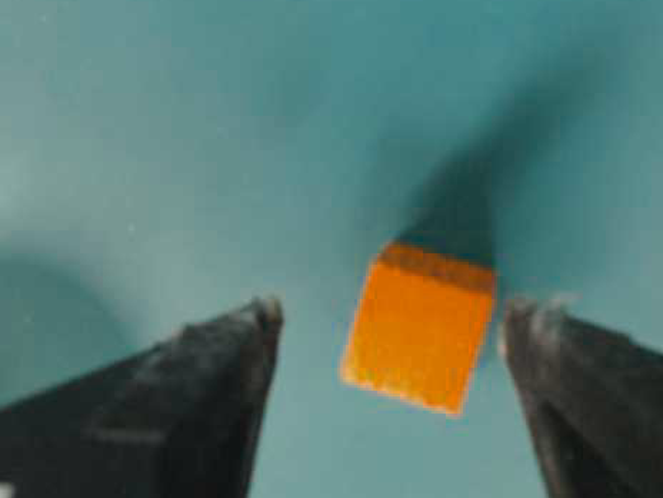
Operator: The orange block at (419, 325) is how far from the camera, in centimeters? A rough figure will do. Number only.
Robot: 15
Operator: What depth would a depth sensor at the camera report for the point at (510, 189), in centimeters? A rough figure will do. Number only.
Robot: 17
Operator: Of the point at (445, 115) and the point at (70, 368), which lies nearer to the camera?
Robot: point at (445, 115)
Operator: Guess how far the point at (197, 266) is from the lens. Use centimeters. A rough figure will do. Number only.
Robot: 19
